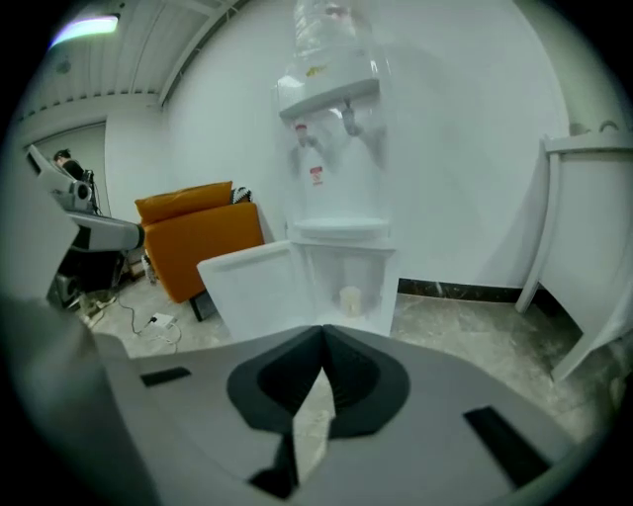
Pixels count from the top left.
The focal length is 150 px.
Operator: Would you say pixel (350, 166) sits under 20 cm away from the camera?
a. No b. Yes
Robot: a. No
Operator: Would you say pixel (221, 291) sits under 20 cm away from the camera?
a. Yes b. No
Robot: b. No
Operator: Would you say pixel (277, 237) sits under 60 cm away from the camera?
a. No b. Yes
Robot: a. No
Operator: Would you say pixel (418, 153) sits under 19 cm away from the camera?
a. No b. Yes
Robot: a. No
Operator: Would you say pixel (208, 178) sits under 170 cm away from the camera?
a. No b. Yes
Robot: b. Yes
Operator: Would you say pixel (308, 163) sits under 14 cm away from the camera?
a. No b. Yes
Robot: a. No
